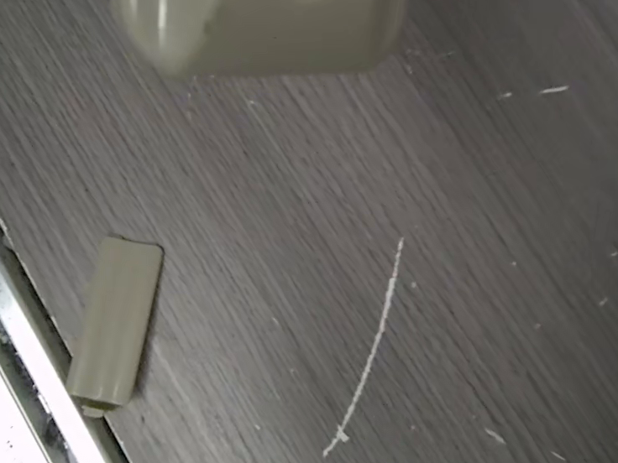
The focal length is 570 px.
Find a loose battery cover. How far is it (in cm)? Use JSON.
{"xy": [117, 329], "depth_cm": 21.0}
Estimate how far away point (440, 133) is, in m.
0.209
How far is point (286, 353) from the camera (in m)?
0.209
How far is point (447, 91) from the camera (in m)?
0.210
